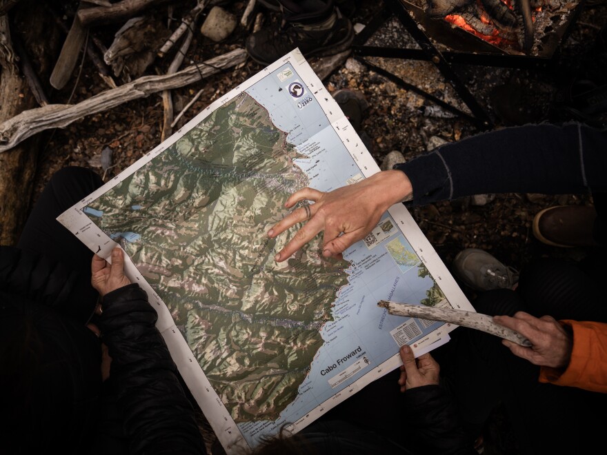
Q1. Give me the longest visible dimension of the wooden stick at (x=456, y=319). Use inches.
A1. close to 8.9 in

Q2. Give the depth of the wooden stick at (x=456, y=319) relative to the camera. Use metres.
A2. Estimated at 0.607 m.

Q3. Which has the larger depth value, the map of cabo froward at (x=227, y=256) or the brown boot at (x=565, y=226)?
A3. The brown boot is further.

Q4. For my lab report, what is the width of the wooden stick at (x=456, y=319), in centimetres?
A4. 2.0 cm

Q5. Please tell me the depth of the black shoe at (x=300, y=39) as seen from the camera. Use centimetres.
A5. The camera is 81.8 cm from the black shoe at (x=300, y=39).

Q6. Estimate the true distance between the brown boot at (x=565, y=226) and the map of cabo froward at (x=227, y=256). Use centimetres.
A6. Roughly 61.8 cm.

